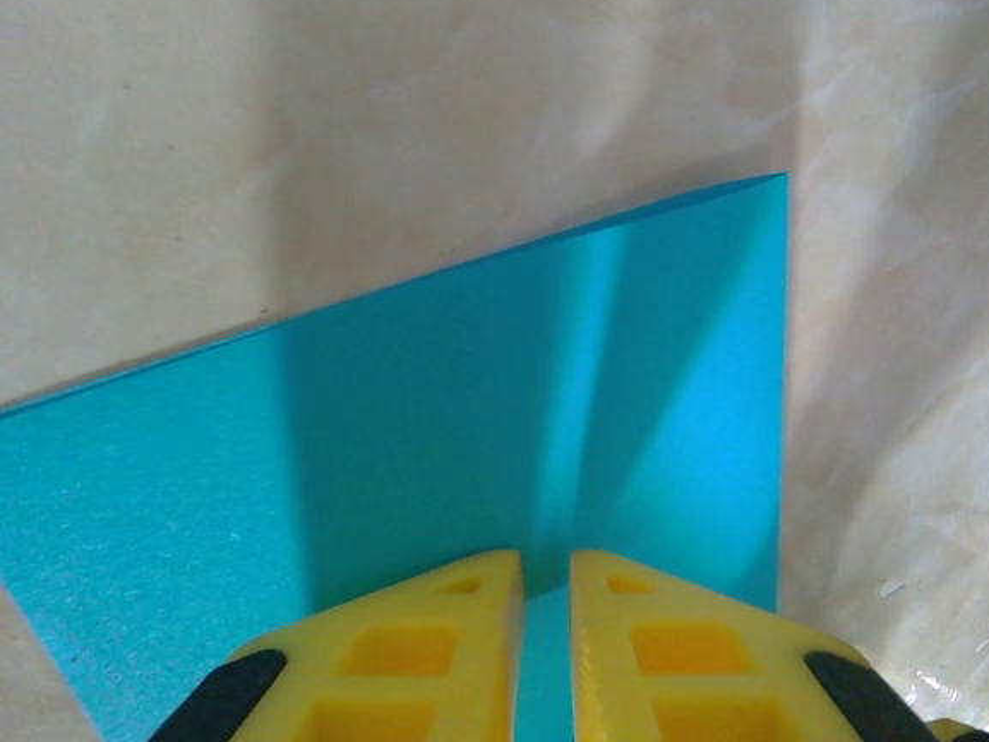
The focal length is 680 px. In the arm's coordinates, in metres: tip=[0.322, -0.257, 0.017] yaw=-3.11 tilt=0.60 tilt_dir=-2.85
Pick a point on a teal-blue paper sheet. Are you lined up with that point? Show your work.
Teal-blue paper sheet: at (566, 391)
Spot straight below the gripper: (537, 577)
Offset right in the image ≈ 0.004 m
Offset up in the image ≈ 0.028 m
Image right, in the arm's axes = (cos(yaw), sin(yaw)) = (cos(-3.11), sin(-3.11)) = (-1.000, -0.032)
Image up, in the arm's axes = (-sin(yaw), cos(yaw)) = (0.032, -1.000)
Move = offset right × image right + offset up × image up = 0.004 × (-1.000, -0.032) + 0.028 × (0.032, -1.000) = (-0.003, -0.028) m
Goal = tip + move = (0.322, -0.257) + (-0.003, -0.028) = (0.319, -0.285) m
Length of the move = √((-0.003)² + (-0.028)²) = 0.028 m
Lined up (within 0.02 m)? 0.028 ≥ 0.02, so no
